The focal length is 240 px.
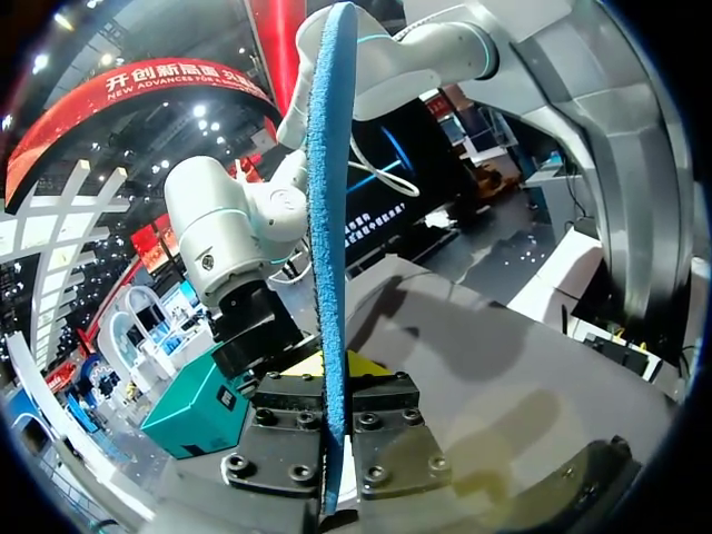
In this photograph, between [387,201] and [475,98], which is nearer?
[475,98]

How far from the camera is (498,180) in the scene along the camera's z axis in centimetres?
301.0

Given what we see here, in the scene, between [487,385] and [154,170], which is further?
[154,170]

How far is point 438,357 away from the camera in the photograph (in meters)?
0.35

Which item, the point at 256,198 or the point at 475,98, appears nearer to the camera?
the point at 256,198

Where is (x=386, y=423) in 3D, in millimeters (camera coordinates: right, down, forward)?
(14, 56, 69)

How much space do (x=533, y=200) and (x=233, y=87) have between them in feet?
17.47

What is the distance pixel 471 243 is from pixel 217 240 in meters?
2.59

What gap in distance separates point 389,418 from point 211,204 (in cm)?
25.9

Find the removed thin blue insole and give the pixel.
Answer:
[332, 223]

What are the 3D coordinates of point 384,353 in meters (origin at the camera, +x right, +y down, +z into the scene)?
(0.076, 0.178, 0.446)

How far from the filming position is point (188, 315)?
4455 millimetres

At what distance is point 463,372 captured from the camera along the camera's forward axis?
11.45 inches

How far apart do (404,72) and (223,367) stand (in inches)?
14.16

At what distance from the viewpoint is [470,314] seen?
390 millimetres

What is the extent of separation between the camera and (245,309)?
0.22 metres

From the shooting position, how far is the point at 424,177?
2312 millimetres

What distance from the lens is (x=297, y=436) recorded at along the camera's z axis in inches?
2.43
